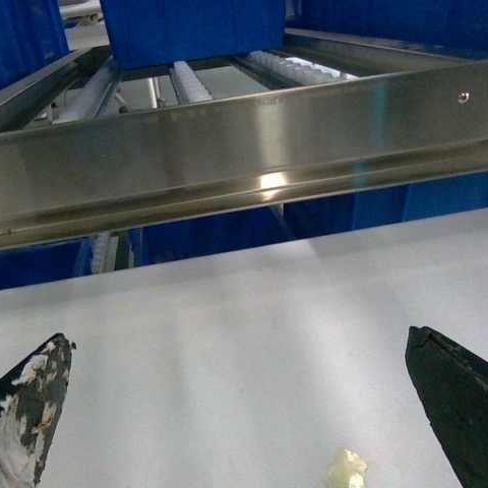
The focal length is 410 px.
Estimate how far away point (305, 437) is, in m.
0.29
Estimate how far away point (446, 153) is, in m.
0.38
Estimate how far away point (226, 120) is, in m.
0.33
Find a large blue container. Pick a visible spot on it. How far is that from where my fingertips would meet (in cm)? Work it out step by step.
Where the fingertips would meet: at (242, 344), depth: about 10.0 cm
Large blue container: at (150, 31), depth: about 73.7 cm
Ahead = object depth - fingertip depth = 73.7 - 10.0 = 63.7 cm
Right of the fingertips: about -10.9 cm
Down from the fingertips: about -42.0 cm
Distance = sqrt(ahead^2 + right^2 + down^2) = sqrt(63.7^2 + (-10.9)^2 + (-42.0)^2) = 77.1 cm
